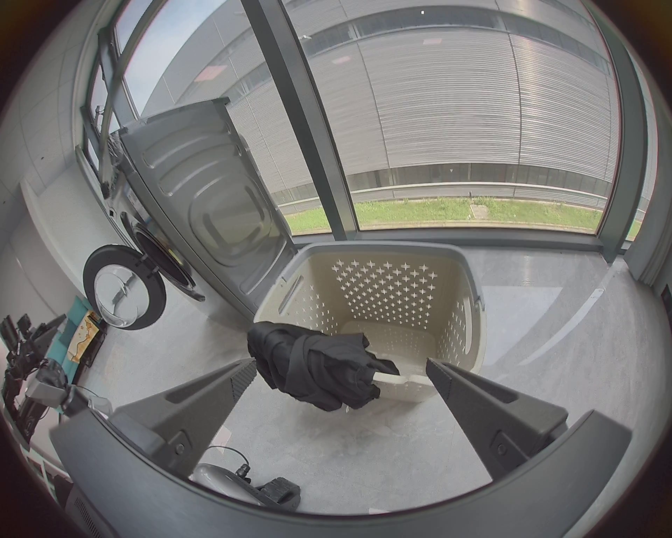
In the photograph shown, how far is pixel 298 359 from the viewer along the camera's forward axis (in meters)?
0.263

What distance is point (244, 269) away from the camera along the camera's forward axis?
0.554 metres

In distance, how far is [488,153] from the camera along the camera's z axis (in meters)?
0.499

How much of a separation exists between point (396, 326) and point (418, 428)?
12.43 inches

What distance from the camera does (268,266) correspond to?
2.142 feet

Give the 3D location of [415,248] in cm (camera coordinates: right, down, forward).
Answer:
(16.2, -3.9, 35.1)

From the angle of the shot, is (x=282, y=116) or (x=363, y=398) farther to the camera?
(x=282, y=116)

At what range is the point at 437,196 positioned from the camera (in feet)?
2.372

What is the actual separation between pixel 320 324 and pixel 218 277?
0.329m

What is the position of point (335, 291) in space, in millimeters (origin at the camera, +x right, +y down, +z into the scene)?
(-1, 70, 541)

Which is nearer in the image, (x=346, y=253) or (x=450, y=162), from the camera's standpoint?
(x=346, y=253)

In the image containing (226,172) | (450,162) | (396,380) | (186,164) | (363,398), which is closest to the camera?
(396,380)

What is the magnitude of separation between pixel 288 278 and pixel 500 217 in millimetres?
964

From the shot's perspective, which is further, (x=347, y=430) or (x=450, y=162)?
(x=450, y=162)

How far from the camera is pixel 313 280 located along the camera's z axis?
1.589 feet

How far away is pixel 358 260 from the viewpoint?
1.429ft

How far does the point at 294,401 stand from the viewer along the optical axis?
50.1 cm

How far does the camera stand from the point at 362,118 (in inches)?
22.74

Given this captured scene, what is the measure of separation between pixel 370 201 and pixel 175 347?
139.9 centimetres

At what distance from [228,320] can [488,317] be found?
1.032 metres

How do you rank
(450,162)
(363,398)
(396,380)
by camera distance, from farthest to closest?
(450,162)
(363,398)
(396,380)

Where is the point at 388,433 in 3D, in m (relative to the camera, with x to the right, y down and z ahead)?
(0.141, 0.441, 0.371)

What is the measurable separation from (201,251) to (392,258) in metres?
0.485
